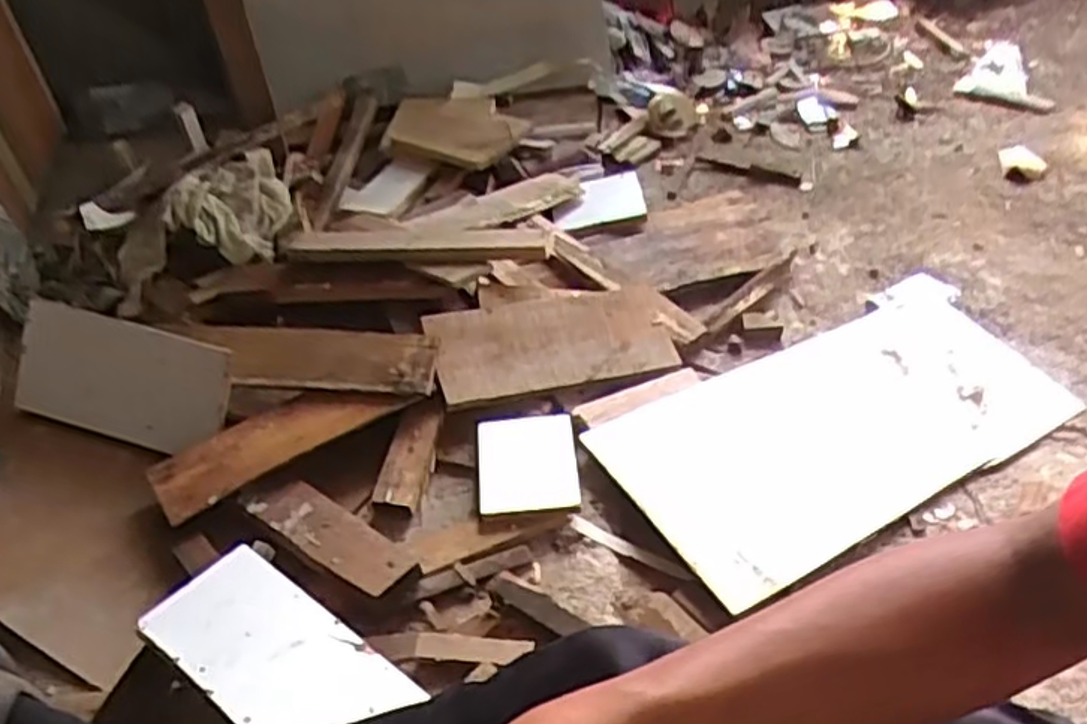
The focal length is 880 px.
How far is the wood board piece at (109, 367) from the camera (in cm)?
102.0
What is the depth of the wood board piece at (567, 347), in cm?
105.4
